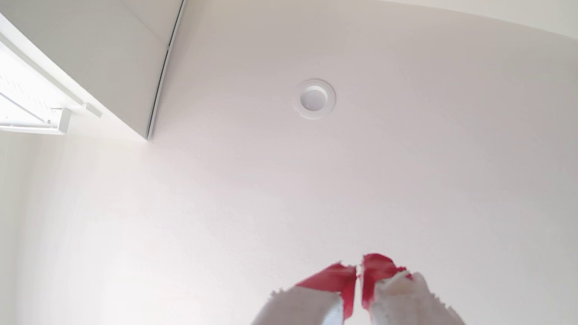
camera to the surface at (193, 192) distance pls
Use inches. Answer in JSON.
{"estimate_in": 25.3}
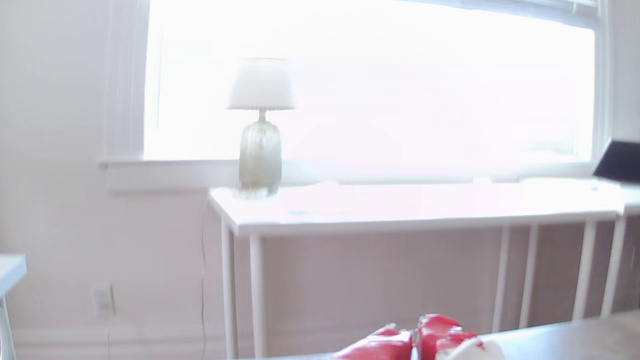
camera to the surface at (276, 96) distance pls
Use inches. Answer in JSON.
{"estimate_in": 75.4}
